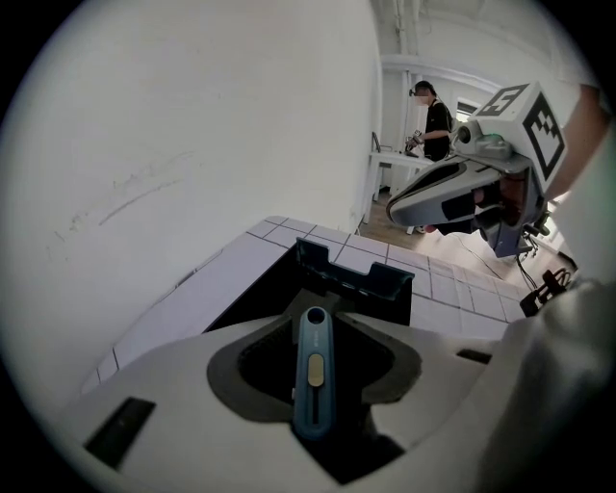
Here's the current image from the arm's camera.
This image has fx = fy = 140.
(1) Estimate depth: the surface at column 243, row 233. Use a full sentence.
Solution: Along the camera's viewing axis, the surface at column 243, row 233 is 0.261m out.
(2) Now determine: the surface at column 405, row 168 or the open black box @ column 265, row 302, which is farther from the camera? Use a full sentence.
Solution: In terms of distance to the camera, between the surface at column 405, row 168 and the open black box @ column 265, row 302 the larger belongs to the surface at column 405, row 168.
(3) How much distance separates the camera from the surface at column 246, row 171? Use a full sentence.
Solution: The photo places the surface at column 246, row 171 at a depth of 0.229m.
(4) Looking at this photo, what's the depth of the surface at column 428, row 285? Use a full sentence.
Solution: The camera's distance to the surface at column 428, row 285 comes out to 0.158m.
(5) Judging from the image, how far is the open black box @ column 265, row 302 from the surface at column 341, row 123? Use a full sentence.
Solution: Taking depth into account, the open black box @ column 265, row 302 and the surface at column 341, row 123 are 0.686m apart.
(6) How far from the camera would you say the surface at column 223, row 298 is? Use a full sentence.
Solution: The depth at the surface at column 223, row 298 is 0.155m.
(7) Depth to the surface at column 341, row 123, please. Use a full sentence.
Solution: Along the camera's viewing axis, the surface at column 341, row 123 is 0.490m out.
